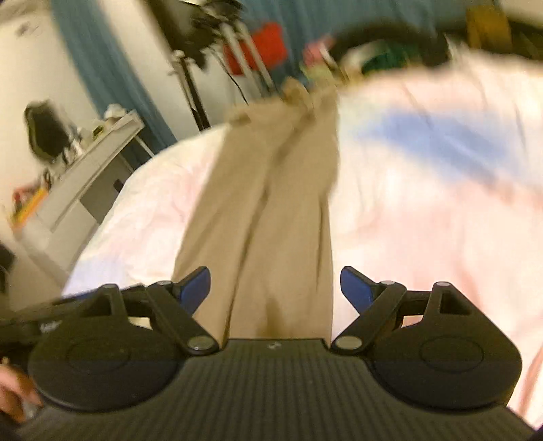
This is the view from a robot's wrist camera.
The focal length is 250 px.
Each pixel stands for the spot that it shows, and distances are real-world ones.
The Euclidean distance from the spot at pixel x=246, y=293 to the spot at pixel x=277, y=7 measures 59.2 in.
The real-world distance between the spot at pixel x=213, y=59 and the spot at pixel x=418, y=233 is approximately 65.7 in.
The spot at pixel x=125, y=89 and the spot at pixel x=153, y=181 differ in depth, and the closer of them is the spot at pixel x=153, y=181.
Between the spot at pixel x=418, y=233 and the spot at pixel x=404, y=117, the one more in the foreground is the spot at pixel x=418, y=233.
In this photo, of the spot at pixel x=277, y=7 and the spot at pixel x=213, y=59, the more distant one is the spot at pixel x=213, y=59.
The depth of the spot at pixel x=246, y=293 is 9.7 in.
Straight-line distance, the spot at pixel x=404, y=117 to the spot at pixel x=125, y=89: 74.8 in.
